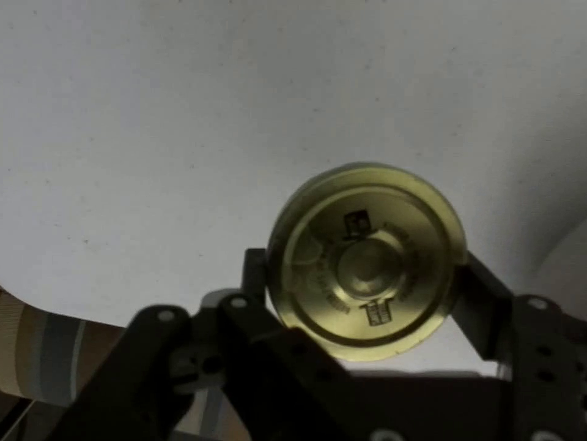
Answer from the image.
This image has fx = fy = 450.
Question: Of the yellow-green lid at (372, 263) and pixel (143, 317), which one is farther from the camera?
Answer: The yellow-green lid at (372, 263).

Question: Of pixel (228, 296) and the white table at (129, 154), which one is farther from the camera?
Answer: The white table at (129, 154).

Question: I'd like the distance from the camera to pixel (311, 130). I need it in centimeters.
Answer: 20.0 cm.

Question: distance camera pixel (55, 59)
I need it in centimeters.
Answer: 18.5 cm.

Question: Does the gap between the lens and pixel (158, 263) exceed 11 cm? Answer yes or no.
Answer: Yes.

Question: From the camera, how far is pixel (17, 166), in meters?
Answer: 0.203 m.

